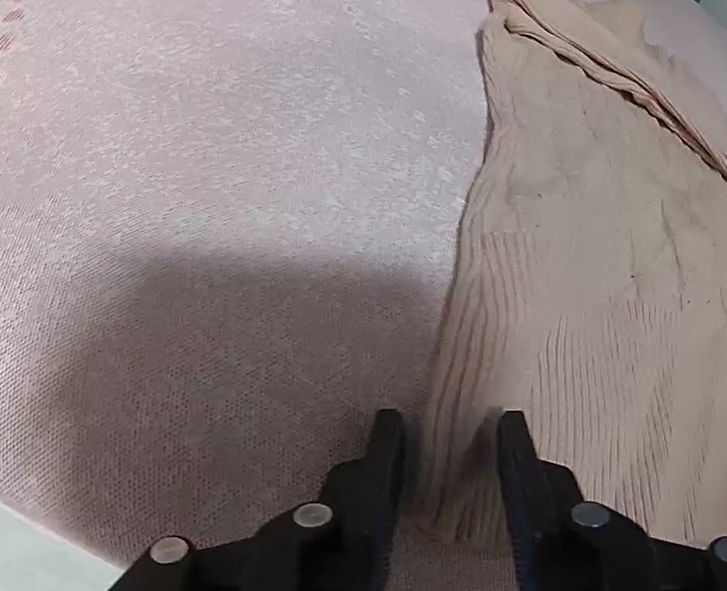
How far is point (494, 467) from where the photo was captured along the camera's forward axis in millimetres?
120

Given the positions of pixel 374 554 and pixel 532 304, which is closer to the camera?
pixel 374 554

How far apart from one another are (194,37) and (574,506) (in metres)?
0.214

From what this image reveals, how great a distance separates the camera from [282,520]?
7.4cm

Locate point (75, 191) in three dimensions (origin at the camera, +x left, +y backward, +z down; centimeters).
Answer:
(9.0, -12.5, -3.1)

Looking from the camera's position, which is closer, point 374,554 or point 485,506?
point 374,554

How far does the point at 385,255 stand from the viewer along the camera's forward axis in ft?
0.487

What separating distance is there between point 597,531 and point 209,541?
81mm

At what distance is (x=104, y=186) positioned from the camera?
0.129 metres

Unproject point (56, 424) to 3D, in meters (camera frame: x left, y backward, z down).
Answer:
(0.075, -0.094, 0.029)

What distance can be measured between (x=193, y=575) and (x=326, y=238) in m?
0.103

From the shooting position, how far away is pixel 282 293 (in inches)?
5.16

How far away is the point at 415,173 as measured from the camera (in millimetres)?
172

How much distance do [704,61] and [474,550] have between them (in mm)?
759

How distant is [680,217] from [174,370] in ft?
0.837

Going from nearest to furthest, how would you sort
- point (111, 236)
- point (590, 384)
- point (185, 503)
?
point (185, 503) → point (111, 236) → point (590, 384)

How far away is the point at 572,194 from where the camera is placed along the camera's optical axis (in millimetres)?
193

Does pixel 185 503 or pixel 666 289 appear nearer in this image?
pixel 185 503

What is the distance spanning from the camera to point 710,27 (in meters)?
0.839

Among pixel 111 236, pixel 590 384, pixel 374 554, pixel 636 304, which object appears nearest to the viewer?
pixel 374 554

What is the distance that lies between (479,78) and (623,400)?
0.176 metres

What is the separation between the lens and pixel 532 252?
0.165m

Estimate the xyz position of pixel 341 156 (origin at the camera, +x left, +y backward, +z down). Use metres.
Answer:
(0.009, -0.164, -0.049)
